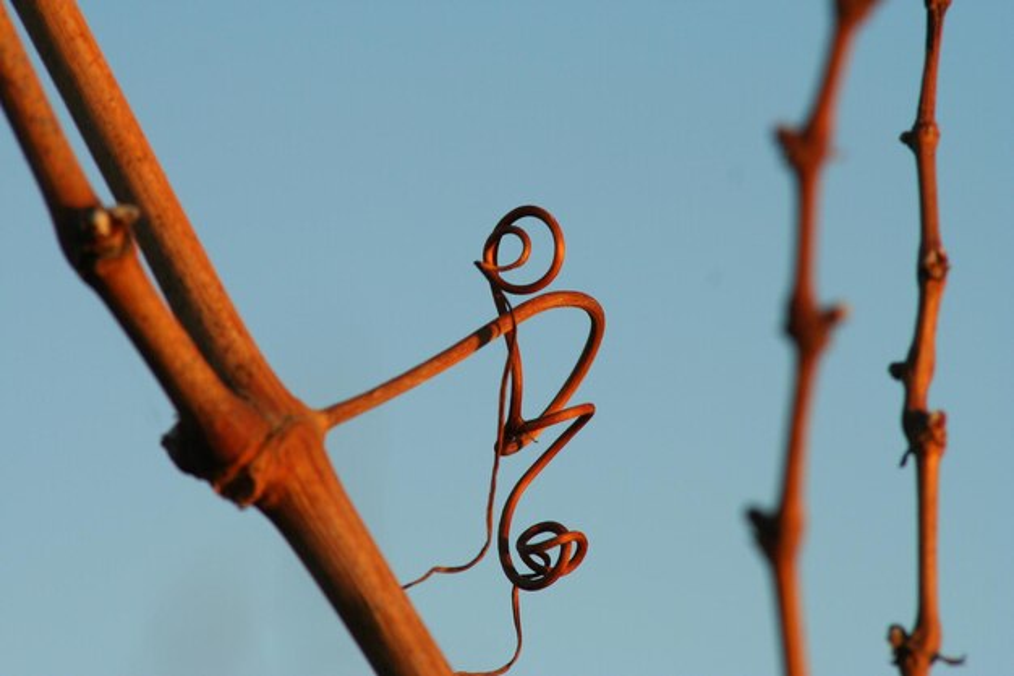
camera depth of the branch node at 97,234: 41.1 cm
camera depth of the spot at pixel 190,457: 44.9 cm
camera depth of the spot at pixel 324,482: 45.2 cm
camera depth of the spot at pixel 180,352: 42.9 cm
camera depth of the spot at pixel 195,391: 43.6 cm
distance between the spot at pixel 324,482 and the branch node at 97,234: 6.8 cm
